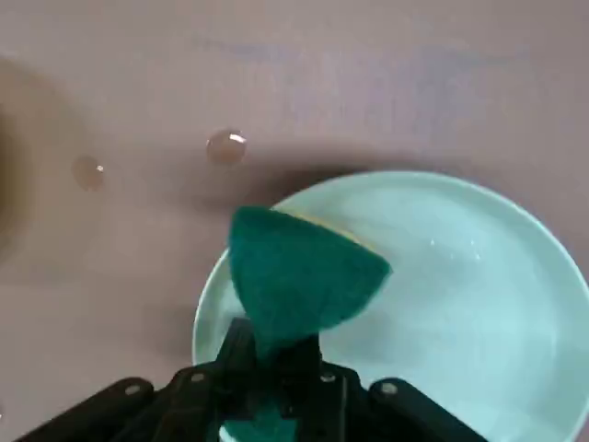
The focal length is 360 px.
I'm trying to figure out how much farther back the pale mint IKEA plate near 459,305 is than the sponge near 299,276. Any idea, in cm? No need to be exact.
3
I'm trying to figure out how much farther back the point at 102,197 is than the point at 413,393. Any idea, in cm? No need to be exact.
8
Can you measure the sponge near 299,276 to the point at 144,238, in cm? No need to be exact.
9
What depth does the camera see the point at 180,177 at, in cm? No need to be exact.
17
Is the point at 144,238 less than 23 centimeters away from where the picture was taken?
yep
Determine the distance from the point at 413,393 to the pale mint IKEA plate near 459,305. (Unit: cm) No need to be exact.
9
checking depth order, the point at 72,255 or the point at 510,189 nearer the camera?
point at 510,189
